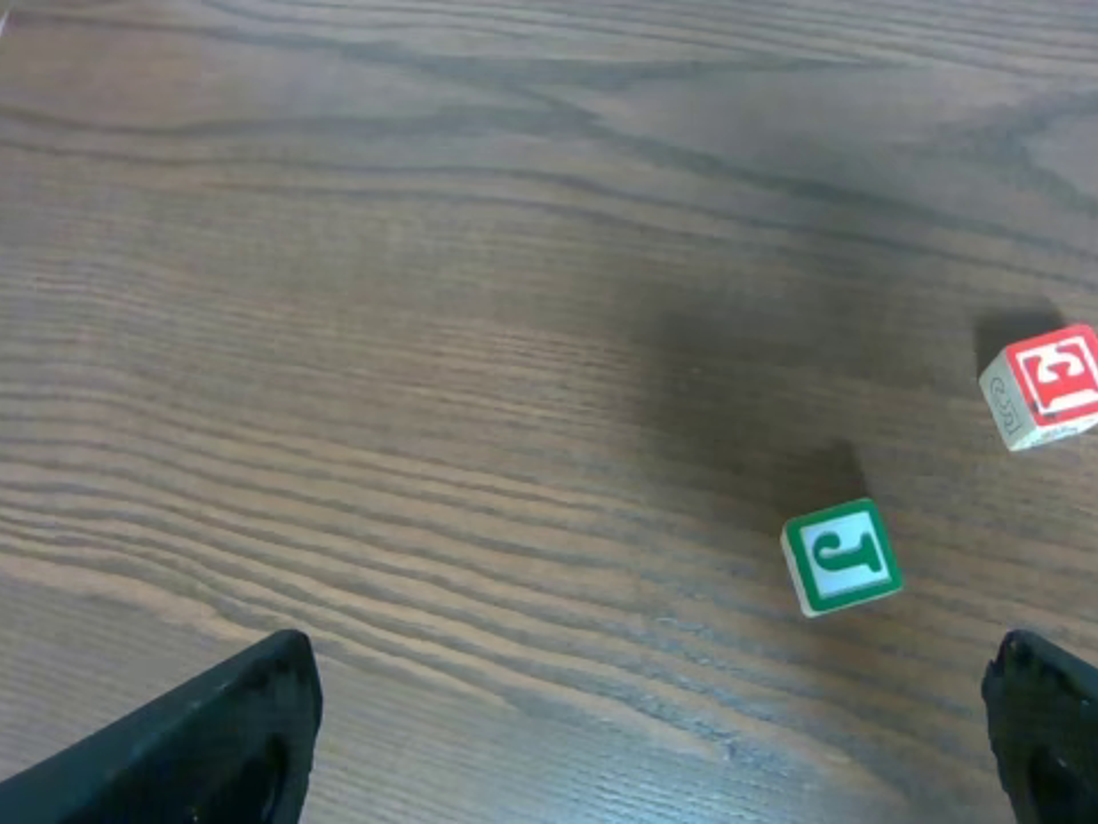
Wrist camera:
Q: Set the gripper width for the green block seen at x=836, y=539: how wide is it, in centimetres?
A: Around 3.2 cm across.
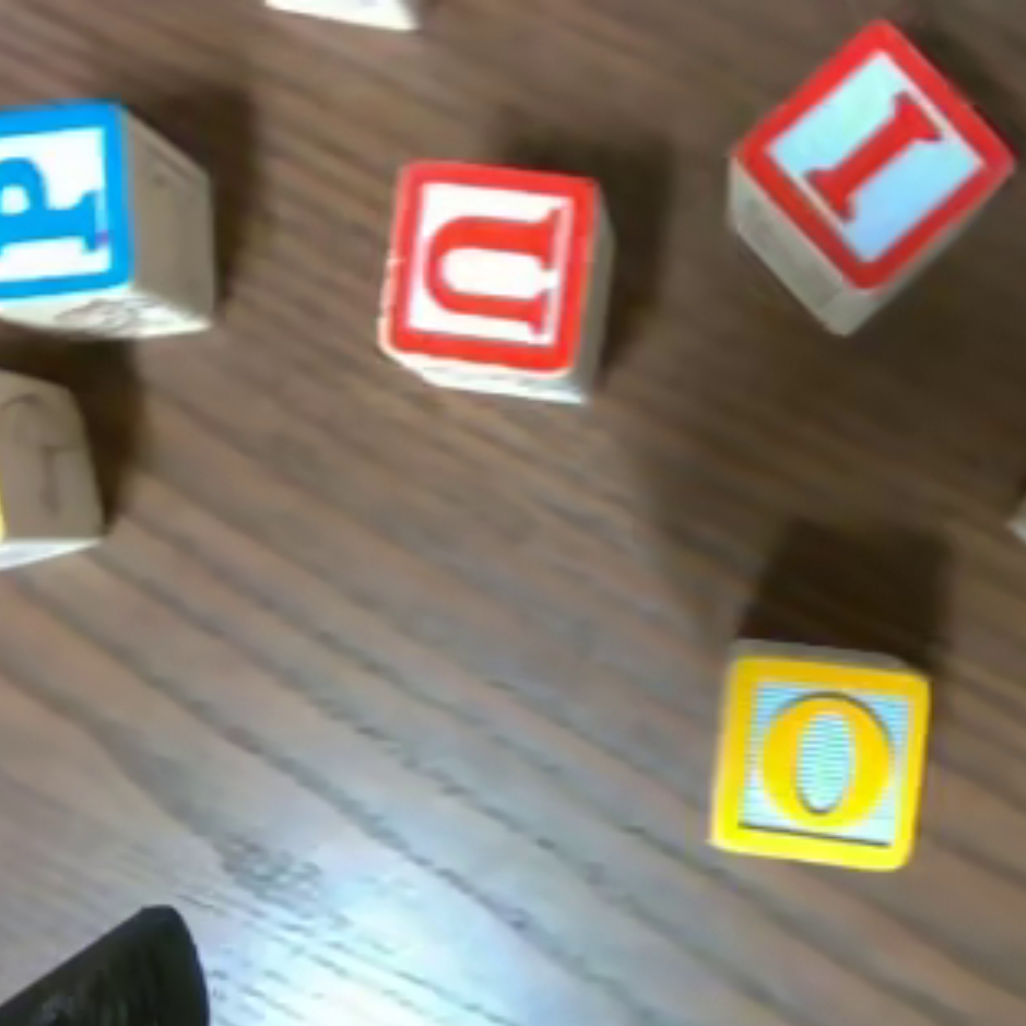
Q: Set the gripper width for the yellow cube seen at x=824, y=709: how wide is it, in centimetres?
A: Around 3.0 cm across.
